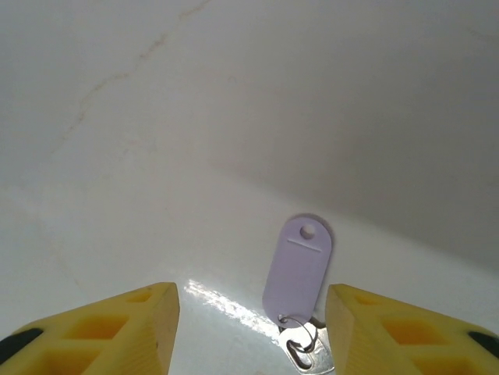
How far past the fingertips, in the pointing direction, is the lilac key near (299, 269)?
About 0.032 m

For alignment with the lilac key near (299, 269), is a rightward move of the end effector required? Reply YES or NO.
YES

